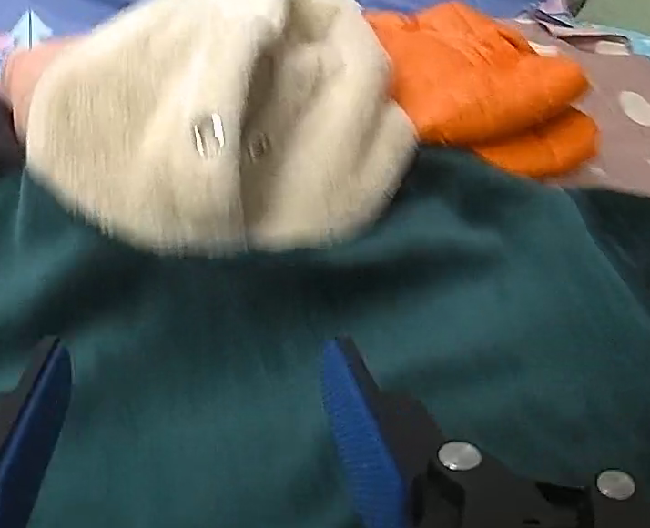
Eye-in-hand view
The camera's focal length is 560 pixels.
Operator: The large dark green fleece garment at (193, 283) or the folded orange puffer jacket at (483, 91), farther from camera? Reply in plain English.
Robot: The folded orange puffer jacket is the farther one.
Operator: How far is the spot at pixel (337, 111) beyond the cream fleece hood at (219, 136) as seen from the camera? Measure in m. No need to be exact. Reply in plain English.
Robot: Estimated 0.08 metres.
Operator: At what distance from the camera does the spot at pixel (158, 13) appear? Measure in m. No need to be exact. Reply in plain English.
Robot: Around 0.32 metres.
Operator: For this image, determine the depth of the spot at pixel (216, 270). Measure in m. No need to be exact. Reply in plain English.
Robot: I'd say 0.31 metres.
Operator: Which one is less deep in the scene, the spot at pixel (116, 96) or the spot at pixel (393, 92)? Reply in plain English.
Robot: The spot at pixel (116, 96), I think.
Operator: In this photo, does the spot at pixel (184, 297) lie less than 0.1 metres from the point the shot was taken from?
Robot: no
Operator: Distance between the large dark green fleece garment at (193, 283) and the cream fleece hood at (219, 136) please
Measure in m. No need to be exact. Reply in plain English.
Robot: Best guess: 0.08 metres.
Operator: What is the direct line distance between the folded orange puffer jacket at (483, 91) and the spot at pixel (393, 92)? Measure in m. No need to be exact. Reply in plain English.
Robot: Estimated: 0.07 metres.
